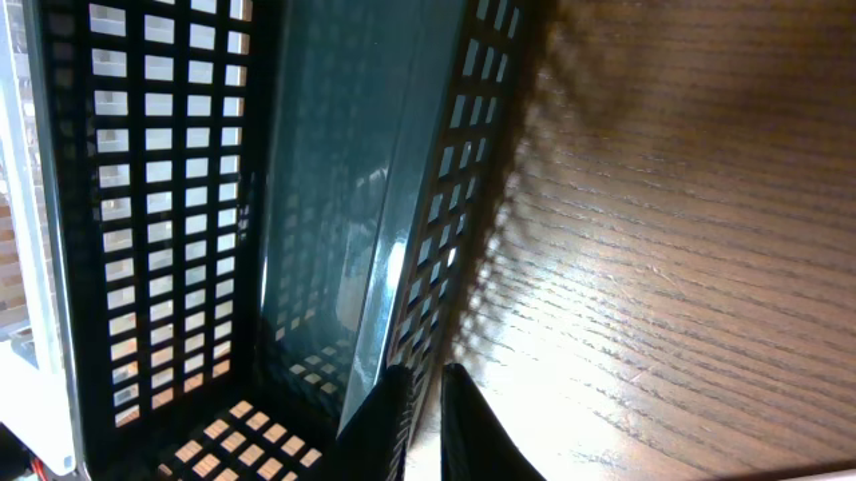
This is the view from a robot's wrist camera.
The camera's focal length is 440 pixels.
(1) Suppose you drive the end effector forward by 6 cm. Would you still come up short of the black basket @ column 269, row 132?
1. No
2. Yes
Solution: 2
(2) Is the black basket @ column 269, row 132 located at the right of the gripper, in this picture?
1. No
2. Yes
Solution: 1
